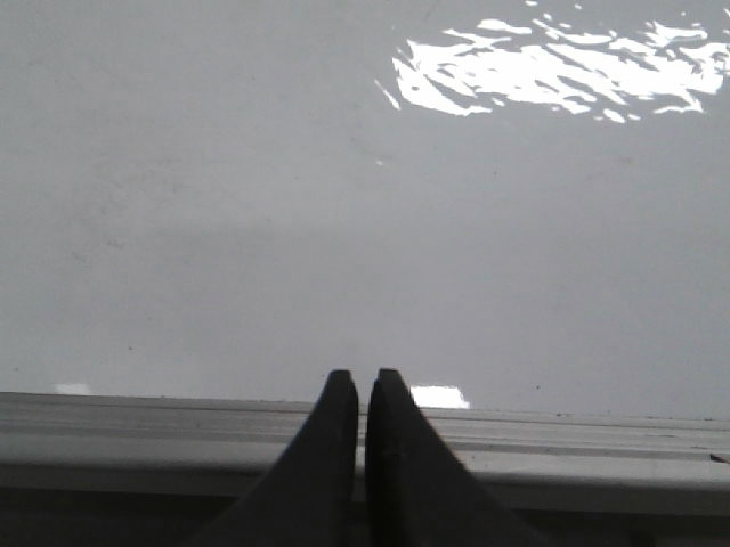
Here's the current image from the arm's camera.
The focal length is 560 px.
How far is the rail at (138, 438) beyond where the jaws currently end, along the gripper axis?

approximately 1.4 inches

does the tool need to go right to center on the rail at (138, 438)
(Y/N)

N

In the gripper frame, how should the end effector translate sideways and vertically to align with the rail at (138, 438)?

2.5 inches to the left and 1.4 inches down

